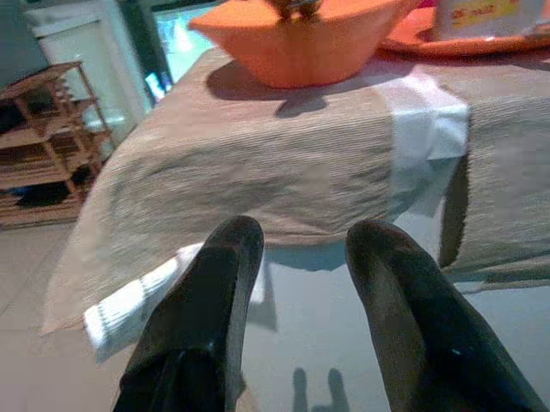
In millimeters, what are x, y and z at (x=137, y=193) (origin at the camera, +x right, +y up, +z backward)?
(-99, 8, -239)

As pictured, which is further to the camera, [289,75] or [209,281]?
[289,75]

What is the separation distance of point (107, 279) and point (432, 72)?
0.291 m

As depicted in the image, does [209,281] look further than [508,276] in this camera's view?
No

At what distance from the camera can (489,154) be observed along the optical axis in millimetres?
224

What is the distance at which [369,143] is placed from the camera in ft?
0.733

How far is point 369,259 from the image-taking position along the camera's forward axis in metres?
0.086

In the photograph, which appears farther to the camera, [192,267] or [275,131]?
[275,131]

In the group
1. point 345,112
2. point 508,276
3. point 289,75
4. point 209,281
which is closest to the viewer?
point 209,281

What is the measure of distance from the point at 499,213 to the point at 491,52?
13.0 centimetres

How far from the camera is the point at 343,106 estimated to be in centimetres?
23.4

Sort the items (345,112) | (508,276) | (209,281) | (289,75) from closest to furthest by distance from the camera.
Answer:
1. (209,281)
2. (345,112)
3. (289,75)
4. (508,276)

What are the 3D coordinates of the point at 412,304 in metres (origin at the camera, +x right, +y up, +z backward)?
(0.024, -0.018, -0.064)

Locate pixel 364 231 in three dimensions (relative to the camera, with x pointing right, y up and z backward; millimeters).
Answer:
(23, -7, -95)

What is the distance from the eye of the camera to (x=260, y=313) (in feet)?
1.192

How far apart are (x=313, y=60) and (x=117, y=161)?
0.500 feet

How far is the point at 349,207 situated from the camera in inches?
9.78

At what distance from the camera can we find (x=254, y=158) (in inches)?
9.08

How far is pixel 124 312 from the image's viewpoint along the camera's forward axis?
0.251 m

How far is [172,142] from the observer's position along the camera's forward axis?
23.0cm

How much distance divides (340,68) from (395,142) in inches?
3.18

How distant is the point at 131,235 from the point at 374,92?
0.671 ft

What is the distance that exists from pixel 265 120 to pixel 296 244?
0.321 ft
